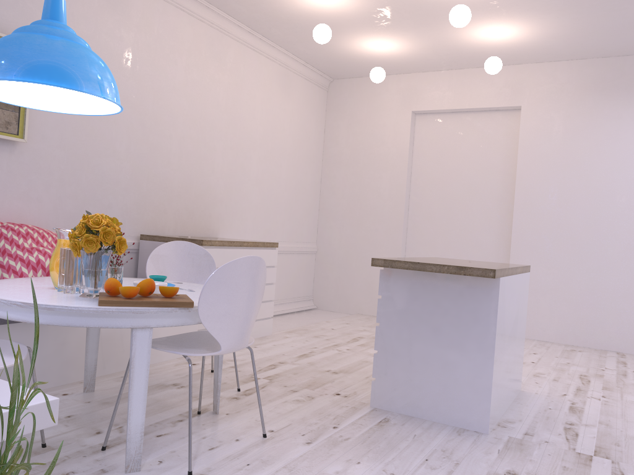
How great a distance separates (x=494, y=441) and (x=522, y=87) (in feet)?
14.3

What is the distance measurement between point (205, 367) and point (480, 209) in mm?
3805

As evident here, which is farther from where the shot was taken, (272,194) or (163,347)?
(272,194)

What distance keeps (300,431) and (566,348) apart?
376cm

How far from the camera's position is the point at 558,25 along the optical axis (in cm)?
483

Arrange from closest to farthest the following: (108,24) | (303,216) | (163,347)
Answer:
(163,347) < (108,24) < (303,216)

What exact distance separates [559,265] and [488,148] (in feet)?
4.92

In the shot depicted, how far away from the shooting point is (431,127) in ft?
21.4

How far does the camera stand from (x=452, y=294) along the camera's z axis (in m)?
2.89

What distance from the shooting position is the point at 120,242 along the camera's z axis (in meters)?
2.19

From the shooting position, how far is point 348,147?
271 inches

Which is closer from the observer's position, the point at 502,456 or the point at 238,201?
the point at 502,456

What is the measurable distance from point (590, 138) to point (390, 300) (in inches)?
146

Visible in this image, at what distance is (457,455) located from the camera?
247 centimetres

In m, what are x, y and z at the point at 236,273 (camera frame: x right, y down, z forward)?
(-0.33, 0.15, 2.21)

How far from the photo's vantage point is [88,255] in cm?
219

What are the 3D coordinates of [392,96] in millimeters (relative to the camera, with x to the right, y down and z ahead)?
(914, -1704, 6614)

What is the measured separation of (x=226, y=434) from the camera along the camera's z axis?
253 centimetres

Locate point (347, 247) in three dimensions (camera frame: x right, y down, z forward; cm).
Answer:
(38, 12, 685)

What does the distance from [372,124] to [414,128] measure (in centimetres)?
51

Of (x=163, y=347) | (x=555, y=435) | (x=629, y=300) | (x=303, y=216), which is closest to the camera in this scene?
(x=163, y=347)

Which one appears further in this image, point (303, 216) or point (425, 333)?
point (303, 216)

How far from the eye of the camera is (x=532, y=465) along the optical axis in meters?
2.42
